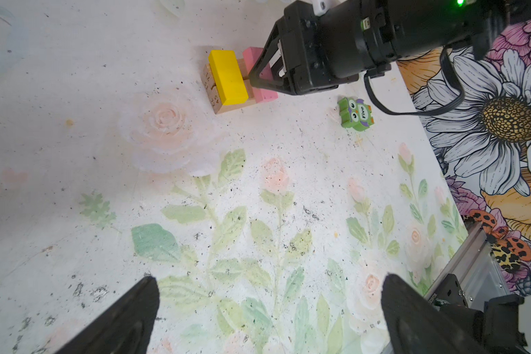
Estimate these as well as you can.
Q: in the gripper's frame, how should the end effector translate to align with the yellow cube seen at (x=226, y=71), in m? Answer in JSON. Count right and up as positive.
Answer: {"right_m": -0.050, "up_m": 0.052}
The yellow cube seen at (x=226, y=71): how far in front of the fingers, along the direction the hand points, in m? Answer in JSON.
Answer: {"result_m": 0.226}
